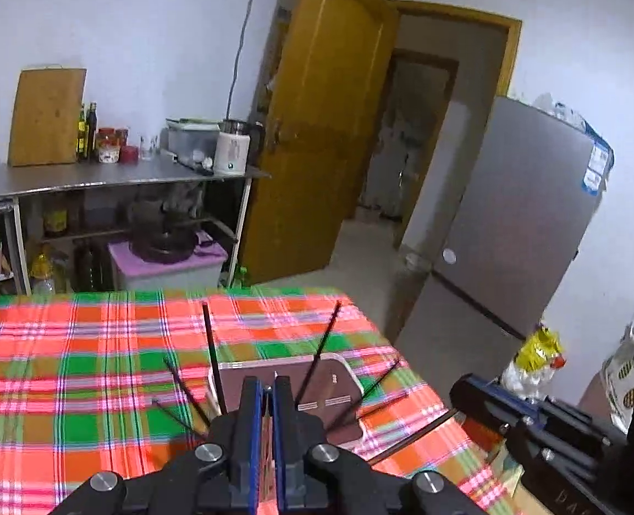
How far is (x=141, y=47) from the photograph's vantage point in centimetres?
120.9

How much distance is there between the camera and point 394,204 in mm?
4200

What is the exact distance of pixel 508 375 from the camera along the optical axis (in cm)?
124.1

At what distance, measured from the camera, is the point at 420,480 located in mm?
64

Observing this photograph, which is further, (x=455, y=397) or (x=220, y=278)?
(x=220, y=278)

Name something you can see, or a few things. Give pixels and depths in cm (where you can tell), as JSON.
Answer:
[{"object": "plaid tablecloth", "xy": [64, 396], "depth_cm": 31.4}, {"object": "pink utensil holder", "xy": [341, 381], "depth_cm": 34.8}, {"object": "yellow door", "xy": [315, 121], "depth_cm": 175.8}, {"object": "grey fridge", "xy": [531, 221], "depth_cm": 103.1}, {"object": "chopstick", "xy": [411, 438]}]

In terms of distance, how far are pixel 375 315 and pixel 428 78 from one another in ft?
8.683

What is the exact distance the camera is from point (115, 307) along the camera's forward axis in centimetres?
51.5

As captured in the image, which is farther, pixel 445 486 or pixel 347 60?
pixel 347 60

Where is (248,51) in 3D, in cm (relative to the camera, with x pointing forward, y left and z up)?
(161.8, 33.5, 116.8)

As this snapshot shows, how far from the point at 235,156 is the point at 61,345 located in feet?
3.792

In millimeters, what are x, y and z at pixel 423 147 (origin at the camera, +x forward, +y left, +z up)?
(3820, -1306, 1343)

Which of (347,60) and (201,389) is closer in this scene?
(201,389)

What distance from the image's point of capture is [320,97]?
5.570 feet

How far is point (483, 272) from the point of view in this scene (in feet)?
3.897

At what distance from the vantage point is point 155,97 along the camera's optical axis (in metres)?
1.386

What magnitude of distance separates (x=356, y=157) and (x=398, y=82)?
1950 mm

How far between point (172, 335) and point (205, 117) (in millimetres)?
1494
